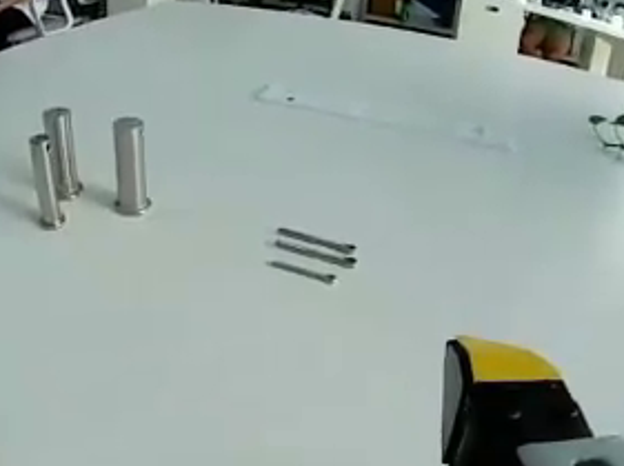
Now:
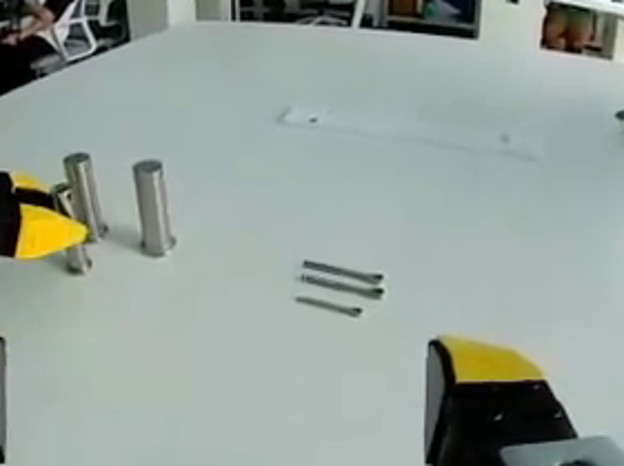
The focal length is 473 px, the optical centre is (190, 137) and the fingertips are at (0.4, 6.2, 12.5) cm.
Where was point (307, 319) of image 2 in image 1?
[280, 285]
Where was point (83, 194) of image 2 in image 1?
[60, 149]
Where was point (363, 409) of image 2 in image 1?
[336, 374]
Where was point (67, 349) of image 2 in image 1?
[41, 307]
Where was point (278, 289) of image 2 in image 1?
[252, 254]
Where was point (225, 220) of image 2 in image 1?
[200, 186]
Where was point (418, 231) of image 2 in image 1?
[391, 209]
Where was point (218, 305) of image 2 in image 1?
[192, 265]
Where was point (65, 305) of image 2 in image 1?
[38, 261]
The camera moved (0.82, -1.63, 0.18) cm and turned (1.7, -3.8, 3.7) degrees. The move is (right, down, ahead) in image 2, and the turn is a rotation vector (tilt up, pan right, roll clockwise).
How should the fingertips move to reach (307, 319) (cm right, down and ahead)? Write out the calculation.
Same point in image 1: (280, 285)
Lens distortion: too large to triangulate
Depth ≈ 24.8 cm
Right of the camera ≈ 6.6 cm
Down from the camera ≈ 10.4 cm
From the fingertips = (right, down, depth) − fingertips = (6.6, 10.4, 24.8) − (0.4, 6.2, 12.5) = (6.2, 4.2, 12.3) cm
Between the fingers? no
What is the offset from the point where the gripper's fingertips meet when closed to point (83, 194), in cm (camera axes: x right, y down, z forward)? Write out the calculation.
Same point in image 1: (60, 149)
Lens distortion: small
Without the rotation = (60, 149) rotated by (-1.7, 3.8, -3.7) degrees = (94, 170)
Parallax in y = 170 − 194 = -24 px
Pixels from centre = 170 − 137 = 33 px
Depth = (focal length × move down − pixels from centre × move ahead) / parallax = (473 × (-1.63) − 33 × 0.18) / (-24) = (-770.99 − 5.94) / (-24) = -776.93 / (-24) = 32.4 cm
Right of the camera ≈ -7.6 cm
Down from the camera ≈ 4.0 cm
From the fingertips = (right, down, depth) − fingertips = (-7.6, 4.0, 32.4) − (0.4, 6.2, 12.5) = (-8.0, -2.2, 19.9) cm
Between the fingers? no
